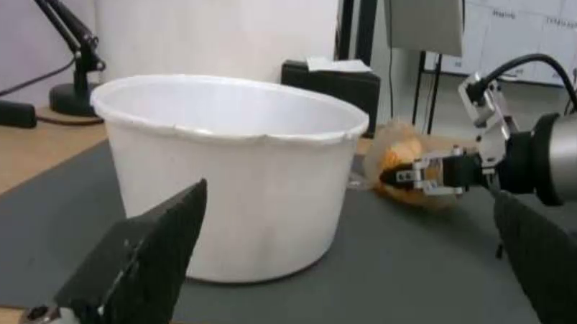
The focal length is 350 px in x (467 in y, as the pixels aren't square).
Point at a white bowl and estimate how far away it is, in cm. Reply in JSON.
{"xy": [229, 169], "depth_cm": 22.3}
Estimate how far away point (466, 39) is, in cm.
272.6
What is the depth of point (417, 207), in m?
0.439
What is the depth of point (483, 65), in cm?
273.4
